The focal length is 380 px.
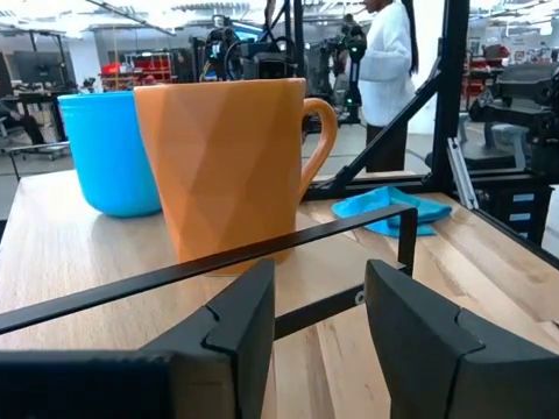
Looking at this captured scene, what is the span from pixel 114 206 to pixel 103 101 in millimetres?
81

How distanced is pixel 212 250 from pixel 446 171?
683 millimetres

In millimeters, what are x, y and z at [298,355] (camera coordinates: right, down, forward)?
(18, 138, 353)

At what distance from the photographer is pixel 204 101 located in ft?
0.545

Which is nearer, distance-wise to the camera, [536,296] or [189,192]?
[189,192]

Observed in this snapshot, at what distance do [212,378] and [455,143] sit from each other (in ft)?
2.599

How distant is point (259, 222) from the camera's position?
0.638 feet

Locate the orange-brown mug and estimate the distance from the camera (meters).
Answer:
(228, 151), 0.175 meters

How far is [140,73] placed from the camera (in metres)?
5.323

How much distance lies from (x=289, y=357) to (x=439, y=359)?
309 mm

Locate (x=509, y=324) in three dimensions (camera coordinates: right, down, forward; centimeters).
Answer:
(23.4, 11.7, 37.2)

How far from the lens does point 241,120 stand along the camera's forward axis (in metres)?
0.170

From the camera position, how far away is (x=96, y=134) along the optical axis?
0.279 m

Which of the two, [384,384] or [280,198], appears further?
[384,384]

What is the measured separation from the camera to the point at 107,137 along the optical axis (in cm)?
27.9

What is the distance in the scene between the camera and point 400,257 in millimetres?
203

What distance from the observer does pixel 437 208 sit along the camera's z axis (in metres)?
0.645

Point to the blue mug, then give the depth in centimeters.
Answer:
(108, 151), 28.3 centimeters

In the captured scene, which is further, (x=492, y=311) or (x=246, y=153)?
(x=492, y=311)
